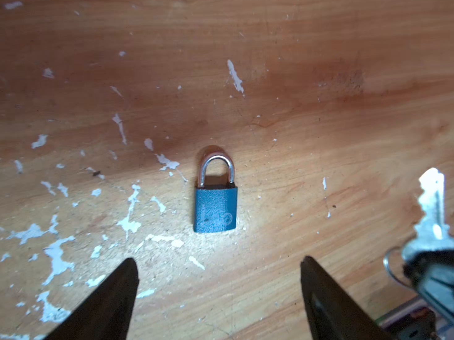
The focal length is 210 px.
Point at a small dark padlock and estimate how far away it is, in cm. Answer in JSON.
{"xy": [216, 207], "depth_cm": 17.3}
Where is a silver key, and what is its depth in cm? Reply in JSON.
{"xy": [434, 234], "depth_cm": 28.0}
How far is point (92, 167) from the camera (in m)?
0.16
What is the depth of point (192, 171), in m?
0.18
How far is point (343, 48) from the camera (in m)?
0.21
